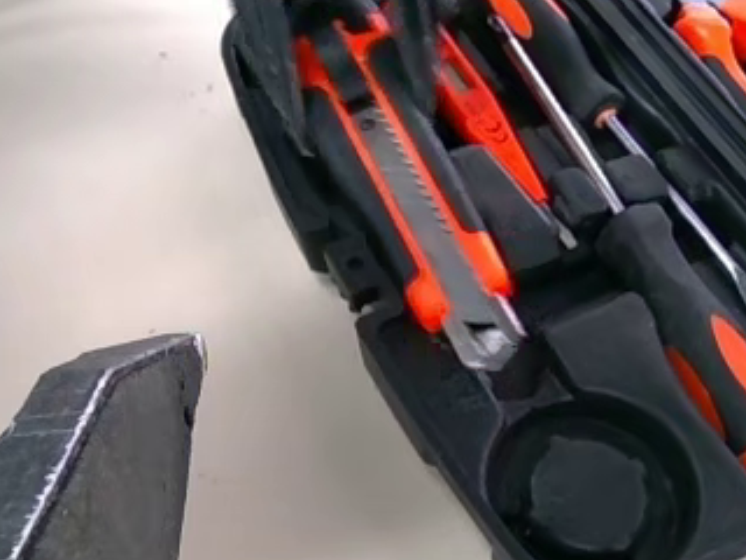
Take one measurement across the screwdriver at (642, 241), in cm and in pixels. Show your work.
Physical size ~ 2.4 cm
Endpoints: (607, 264), (670, 224)
Size in pixels = sqrt((670 - 607)**2 + (264 - 224)**2) = 75 px
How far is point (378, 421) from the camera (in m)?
0.268
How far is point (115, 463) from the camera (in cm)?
7.4
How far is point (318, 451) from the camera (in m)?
0.260
